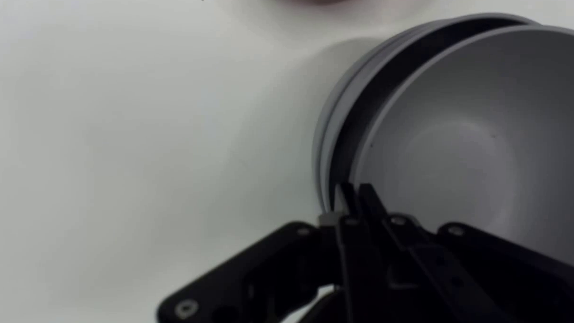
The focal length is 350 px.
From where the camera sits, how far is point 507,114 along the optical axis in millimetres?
215

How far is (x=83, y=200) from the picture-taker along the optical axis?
0.849ft

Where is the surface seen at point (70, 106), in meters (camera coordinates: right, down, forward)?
(-0.147, -0.038, 0.241)

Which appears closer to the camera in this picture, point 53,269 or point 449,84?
point 449,84

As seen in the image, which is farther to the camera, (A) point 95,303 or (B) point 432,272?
(A) point 95,303

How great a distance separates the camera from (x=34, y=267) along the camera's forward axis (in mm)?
267

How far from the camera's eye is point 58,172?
25.1 cm

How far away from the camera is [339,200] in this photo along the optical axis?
15.5 centimetres

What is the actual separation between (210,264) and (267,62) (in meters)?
0.167

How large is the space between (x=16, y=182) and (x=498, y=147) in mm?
331

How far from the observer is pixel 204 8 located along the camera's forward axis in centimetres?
23.8

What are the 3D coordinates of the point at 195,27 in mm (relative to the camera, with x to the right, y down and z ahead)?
(-62, -91, 240)

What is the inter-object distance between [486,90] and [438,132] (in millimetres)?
37

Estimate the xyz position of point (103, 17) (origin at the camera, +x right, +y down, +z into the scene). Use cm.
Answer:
(-11.9, -9.4, 23.1)

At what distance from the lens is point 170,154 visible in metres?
0.260

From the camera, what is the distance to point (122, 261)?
0.276 metres

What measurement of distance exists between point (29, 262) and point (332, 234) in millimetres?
256

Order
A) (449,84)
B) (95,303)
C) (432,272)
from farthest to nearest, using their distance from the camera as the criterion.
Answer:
(95,303)
(449,84)
(432,272)

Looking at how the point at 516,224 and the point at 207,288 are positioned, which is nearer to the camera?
the point at 207,288

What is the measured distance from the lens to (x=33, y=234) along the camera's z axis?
0.260m

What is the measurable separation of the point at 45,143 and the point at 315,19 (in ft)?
0.681

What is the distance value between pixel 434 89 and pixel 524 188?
9.8 cm

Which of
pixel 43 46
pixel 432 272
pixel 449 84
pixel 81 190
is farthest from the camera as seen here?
pixel 81 190
